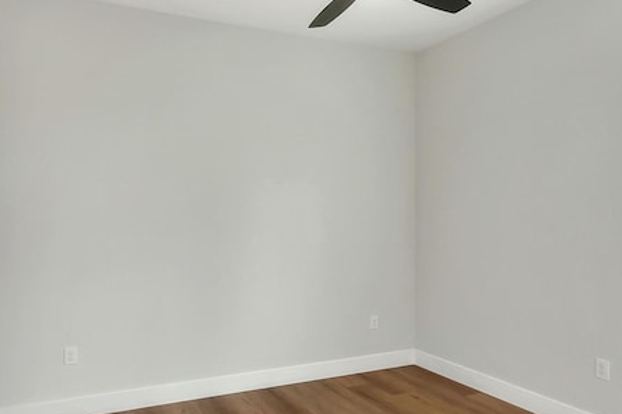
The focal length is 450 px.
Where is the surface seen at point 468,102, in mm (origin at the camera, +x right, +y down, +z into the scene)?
(1275, -840, 3814)

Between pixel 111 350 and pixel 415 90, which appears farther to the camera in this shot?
pixel 415 90

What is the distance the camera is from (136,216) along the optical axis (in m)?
3.18

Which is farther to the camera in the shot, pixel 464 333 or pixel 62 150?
pixel 464 333

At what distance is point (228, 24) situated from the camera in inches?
140

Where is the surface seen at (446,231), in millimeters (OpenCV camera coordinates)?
(1173, 217, 4026)

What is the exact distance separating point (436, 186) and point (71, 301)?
309 centimetres

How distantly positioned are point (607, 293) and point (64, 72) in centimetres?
374

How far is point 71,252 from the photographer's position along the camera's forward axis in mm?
2980

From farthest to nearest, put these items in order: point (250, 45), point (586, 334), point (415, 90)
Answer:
1. point (415, 90)
2. point (250, 45)
3. point (586, 334)

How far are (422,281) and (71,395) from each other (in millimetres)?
3014

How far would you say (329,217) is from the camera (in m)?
3.94

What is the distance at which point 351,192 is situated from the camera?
4.05 metres

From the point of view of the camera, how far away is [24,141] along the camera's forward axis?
9.45 feet

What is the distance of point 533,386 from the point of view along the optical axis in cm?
322

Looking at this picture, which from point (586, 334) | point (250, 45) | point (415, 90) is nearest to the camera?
point (586, 334)

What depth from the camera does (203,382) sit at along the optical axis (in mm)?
3349

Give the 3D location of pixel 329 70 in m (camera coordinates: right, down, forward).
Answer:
(0.15, -1.17, 3.98)

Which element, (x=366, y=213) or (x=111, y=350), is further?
(x=366, y=213)

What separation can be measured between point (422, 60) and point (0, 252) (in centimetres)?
374

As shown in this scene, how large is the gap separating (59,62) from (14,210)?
3.38ft

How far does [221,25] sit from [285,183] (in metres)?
1.32

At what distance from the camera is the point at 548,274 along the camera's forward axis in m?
3.18
